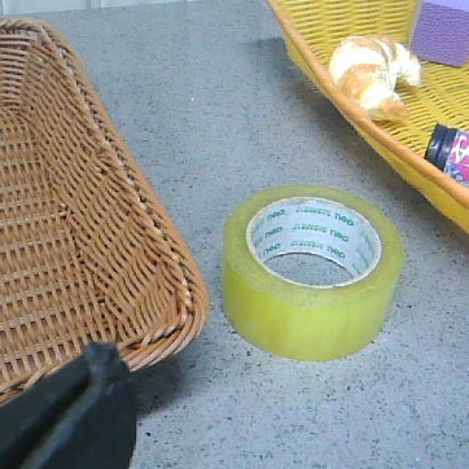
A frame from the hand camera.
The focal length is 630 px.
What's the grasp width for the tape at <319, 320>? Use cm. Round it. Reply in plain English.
I'd estimate 10 cm.
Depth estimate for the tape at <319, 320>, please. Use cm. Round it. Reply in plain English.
It's about 35 cm away.
